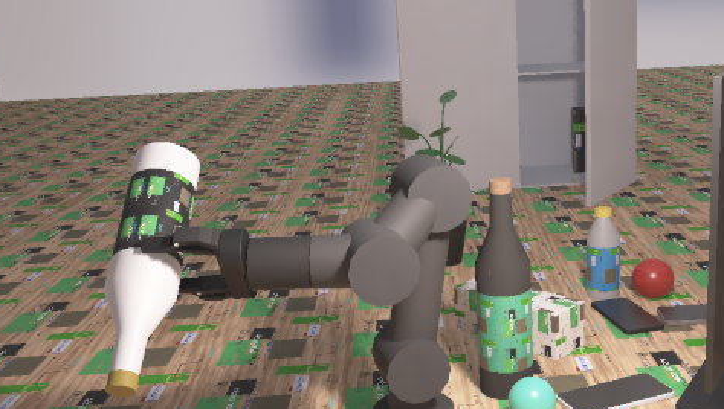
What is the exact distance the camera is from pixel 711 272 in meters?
0.857

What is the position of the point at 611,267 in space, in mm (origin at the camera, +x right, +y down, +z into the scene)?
(441, 112, 1505)

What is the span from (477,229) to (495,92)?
1.621ft

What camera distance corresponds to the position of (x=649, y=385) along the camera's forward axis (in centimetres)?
116.2

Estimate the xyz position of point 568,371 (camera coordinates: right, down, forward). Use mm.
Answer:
(302, 244, 1246)

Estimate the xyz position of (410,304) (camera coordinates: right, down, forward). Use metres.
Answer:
(0.059, 0.121, 1.054)

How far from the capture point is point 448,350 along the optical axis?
1361 millimetres

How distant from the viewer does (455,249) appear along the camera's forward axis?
1.771 metres

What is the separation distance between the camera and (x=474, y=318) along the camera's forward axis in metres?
1.407

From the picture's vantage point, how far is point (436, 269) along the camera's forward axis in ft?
3.438

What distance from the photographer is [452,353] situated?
4.423 feet

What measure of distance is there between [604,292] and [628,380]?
0.351 m

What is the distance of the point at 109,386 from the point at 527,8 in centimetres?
198.8

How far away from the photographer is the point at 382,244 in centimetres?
93.8

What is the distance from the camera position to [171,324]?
1.580 meters
